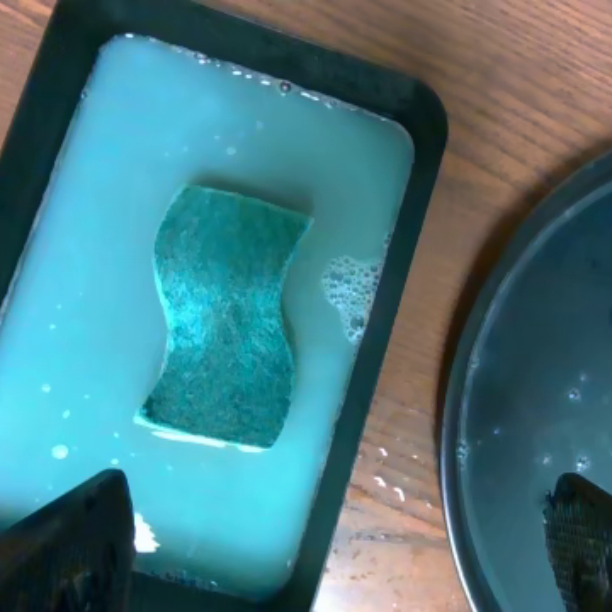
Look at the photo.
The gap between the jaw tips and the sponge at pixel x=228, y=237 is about 18.0cm.
